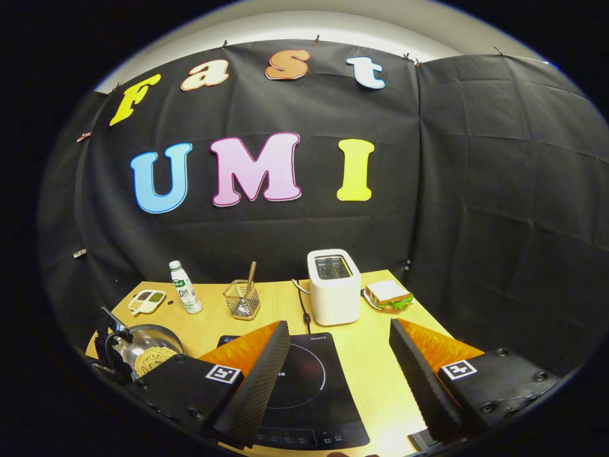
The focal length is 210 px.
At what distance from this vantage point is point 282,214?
2.876ft

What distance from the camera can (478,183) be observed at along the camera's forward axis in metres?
0.617

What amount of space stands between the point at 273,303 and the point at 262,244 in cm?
32.7

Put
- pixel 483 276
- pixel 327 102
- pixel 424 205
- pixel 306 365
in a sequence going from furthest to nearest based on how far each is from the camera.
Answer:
pixel 424 205, pixel 327 102, pixel 483 276, pixel 306 365

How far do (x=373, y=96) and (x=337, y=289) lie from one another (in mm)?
1056

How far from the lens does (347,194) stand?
0.899m

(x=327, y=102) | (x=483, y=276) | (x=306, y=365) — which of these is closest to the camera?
(x=306, y=365)

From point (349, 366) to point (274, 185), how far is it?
2.525 ft

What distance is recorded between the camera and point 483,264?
61.6 cm

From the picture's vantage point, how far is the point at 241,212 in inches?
33.36

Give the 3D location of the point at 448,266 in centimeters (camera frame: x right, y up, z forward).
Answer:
(70.7, -21.7, 80.7)

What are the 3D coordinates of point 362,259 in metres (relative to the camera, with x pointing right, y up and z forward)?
(0.289, -0.176, 0.976)

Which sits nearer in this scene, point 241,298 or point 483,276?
point 241,298

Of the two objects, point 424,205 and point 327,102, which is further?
point 424,205

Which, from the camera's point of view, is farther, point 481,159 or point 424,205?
point 424,205

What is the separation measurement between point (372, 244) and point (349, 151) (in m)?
0.528

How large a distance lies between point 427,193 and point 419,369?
3.541ft

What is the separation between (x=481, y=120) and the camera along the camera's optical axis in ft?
1.661

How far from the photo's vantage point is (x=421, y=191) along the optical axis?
950 millimetres

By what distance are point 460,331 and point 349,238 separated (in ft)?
2.744

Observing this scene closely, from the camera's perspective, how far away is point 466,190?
2.257 feet

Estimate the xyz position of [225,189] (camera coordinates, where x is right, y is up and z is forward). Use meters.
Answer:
(-0.338, 0.186, 0.800)

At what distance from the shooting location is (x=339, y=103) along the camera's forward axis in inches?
31.35
